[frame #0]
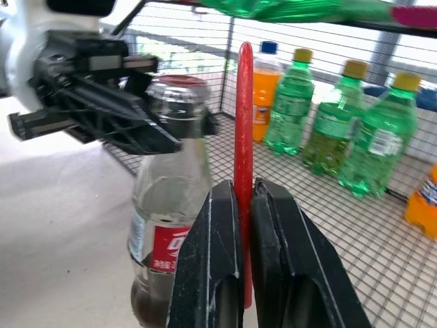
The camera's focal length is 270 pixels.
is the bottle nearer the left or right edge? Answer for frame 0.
right
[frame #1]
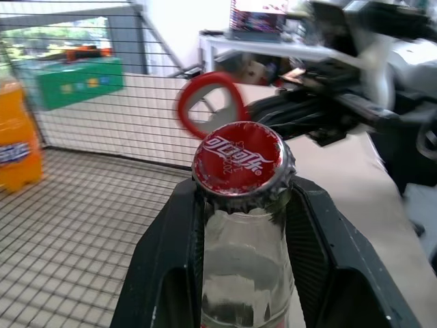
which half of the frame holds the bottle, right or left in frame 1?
left
